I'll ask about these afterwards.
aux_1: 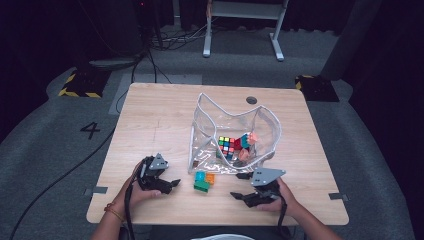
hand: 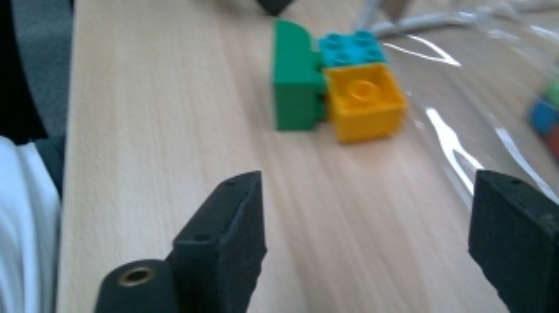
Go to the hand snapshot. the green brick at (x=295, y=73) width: 21 mm
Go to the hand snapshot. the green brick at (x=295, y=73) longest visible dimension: 51 mm
